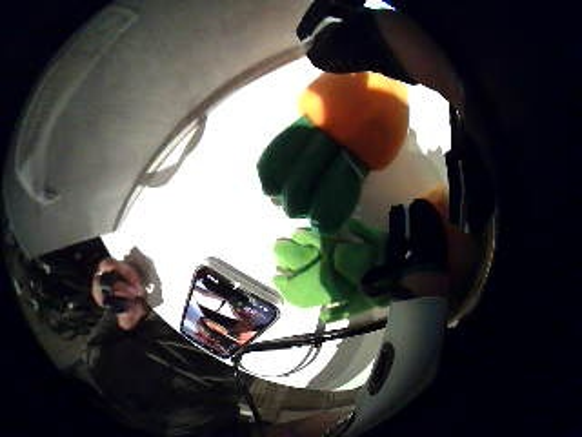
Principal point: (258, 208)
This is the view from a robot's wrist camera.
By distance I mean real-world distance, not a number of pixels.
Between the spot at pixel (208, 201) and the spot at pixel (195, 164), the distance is 3 centimeters.
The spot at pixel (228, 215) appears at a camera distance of 10 centimeters.
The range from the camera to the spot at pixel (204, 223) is 11 centimeters.
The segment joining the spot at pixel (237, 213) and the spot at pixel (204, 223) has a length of 3 centimeters.
